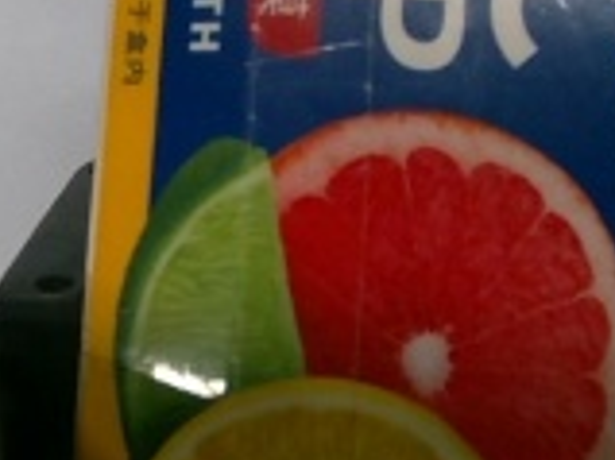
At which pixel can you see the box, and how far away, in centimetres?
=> [458, 160], 6.9 cm
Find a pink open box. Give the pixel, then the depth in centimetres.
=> not in this picture
